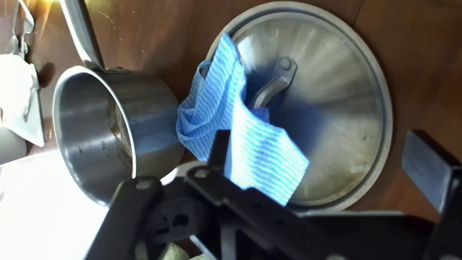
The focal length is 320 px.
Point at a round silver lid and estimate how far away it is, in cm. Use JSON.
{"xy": [332, 109], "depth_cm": 27.2}
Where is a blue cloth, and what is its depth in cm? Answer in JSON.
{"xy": [267, 162], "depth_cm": 23.3}
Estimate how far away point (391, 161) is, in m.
0.26
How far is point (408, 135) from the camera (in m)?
0.16
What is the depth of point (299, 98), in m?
0.29
